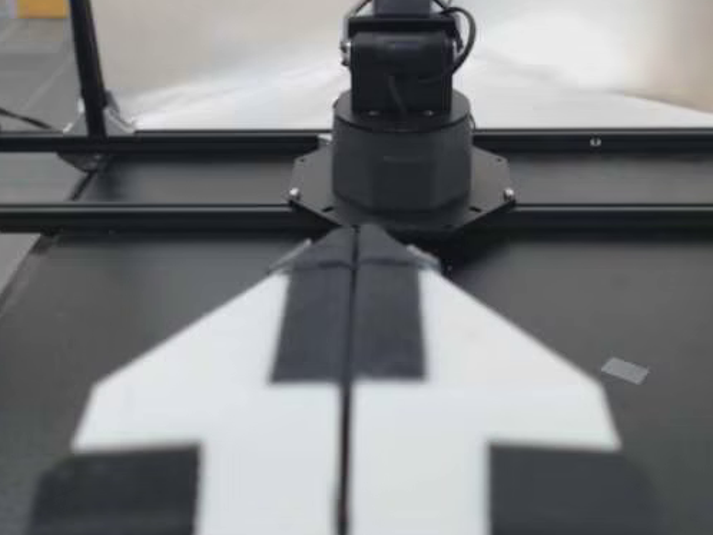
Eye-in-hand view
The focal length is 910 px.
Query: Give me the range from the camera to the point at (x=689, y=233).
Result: 79.9 cm
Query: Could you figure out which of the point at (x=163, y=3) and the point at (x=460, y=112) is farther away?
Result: the point at (x=163, y=3)
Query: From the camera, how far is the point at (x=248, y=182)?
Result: 90.1 cm
